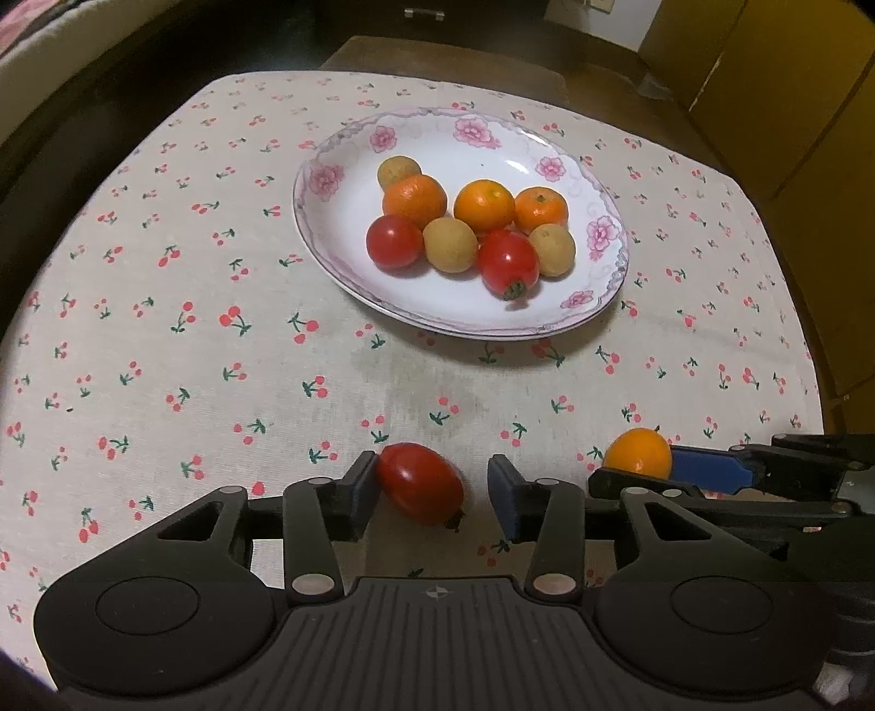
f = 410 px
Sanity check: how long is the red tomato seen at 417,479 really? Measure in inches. Approx. 1.4in.
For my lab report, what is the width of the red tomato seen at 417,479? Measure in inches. Approx. 1.0in.
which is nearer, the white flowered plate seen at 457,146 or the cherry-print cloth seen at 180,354 The cherry-print cloth.
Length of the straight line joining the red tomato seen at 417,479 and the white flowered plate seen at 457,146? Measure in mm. Approx. 222mm.
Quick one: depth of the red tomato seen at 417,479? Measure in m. Approx. 0.141m.
